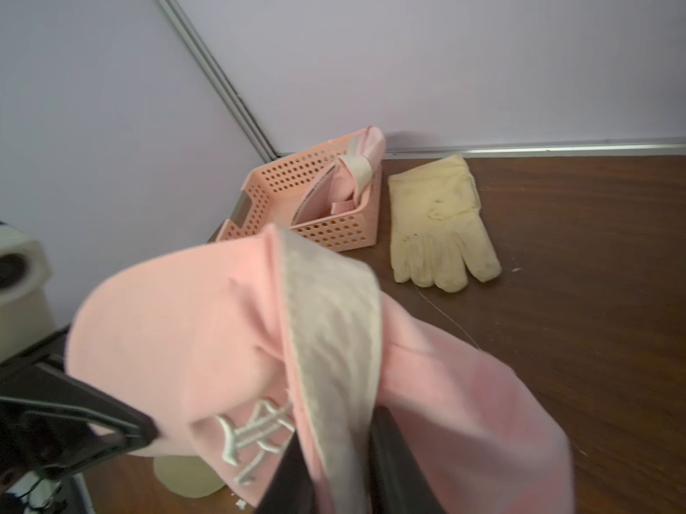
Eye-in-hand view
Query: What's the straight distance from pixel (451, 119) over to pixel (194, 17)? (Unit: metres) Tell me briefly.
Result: Pixel (451, 119) and pixel (194, 17) are 0.580 m apart.
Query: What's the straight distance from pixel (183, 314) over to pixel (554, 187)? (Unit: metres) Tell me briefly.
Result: Pixel (183, 314) and pixel (554, 187) are 0.473 m apart.
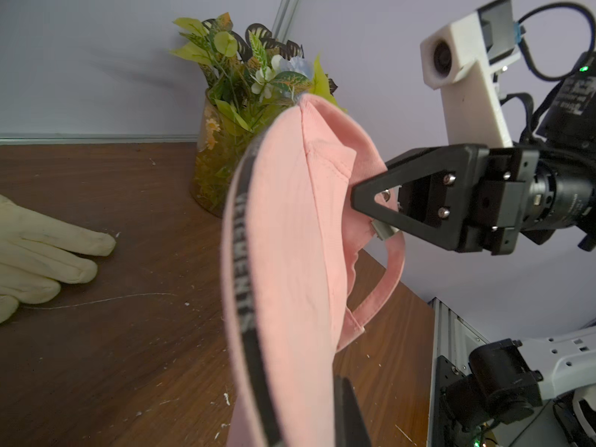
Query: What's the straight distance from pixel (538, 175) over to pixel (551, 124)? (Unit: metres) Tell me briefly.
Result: Pixel (538, 175) and pixel (551, 124) are 0.048 m apart.
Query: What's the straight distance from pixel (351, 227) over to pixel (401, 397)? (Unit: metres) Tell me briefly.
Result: Pixel (351, 227) and pixel (401, 397) are 0.338 m apart.
